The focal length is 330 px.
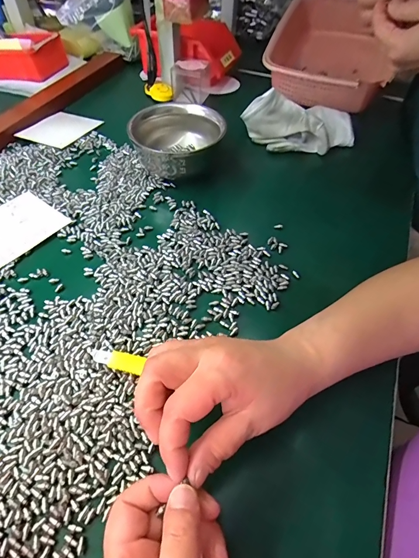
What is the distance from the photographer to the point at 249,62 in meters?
0.84

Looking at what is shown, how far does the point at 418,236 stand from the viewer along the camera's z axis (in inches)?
19.42

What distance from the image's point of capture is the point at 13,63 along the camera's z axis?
590 millimetres

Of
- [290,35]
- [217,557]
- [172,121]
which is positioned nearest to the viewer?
[217,557]

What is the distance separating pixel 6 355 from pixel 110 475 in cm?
14.6

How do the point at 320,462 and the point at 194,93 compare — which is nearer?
the point at 320,462

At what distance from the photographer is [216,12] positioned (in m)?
0.78

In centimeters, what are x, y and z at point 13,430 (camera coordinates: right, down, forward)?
(-15.5, 11.9, 26.2)

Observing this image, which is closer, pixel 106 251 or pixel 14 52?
pixel 106 251

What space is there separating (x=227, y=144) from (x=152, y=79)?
21.9 cm

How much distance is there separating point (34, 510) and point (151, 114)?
43.9 centimetres

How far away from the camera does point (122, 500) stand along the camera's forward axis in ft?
0.67

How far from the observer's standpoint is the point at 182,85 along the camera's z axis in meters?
0.64

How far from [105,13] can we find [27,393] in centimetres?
72.0

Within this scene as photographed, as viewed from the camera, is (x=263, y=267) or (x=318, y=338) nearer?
(x=318, y=338)

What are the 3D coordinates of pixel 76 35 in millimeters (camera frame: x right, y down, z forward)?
(-266, -488, 667)

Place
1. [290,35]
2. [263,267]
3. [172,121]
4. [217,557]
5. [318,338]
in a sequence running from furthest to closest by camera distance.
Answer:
1. [290,35]
2. [172,121]
3. [263,267]
4. [318,338]
5. [217,557]

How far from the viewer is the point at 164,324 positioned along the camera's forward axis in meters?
0.32

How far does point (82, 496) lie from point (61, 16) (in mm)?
804

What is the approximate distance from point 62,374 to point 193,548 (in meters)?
0.18

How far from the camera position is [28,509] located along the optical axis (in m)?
0.23

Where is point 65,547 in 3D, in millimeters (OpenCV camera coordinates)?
(-95, 177, 219)

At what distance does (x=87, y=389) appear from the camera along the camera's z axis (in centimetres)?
28.3
